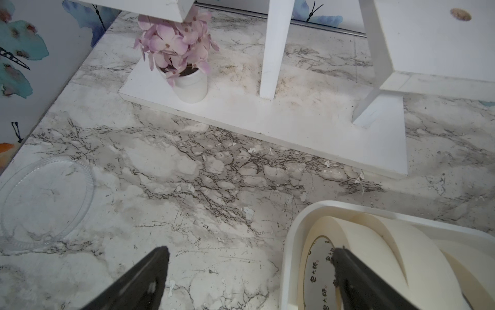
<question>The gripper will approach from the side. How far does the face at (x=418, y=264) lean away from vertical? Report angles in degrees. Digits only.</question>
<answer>65</answer>
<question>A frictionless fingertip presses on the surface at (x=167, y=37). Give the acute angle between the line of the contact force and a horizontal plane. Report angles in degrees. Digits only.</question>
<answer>44</answer>
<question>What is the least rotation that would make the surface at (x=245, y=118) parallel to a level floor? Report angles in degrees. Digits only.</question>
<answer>0</answer>
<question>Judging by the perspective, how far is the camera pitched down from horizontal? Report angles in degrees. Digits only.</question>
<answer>67</answer>
